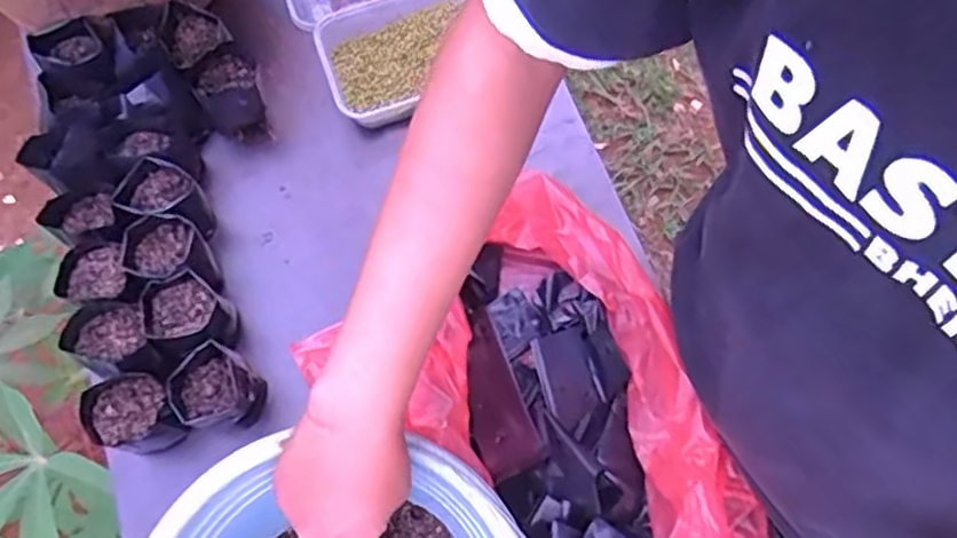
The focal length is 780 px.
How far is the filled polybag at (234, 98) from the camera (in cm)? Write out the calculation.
Edges: (220, 48), (241, 141)
Physical span ≈ 9.0 cm
Span in pixels = √((241 - 220)² + (141 - 48)²) = 95 px
Depth = focal length × physical span / span in pixels = 780 × 9.0 / 95 = 73.9 cm
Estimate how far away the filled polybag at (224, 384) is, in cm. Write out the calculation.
Edges: (168, 384), (267, 384)
Physical span ≈ 8.2 cm
Span in pixels = 267 - 168 = 99 px
Depth = focal length × physical span / span in pixels = 780 × 8.2 / 99 = 64.6 cm
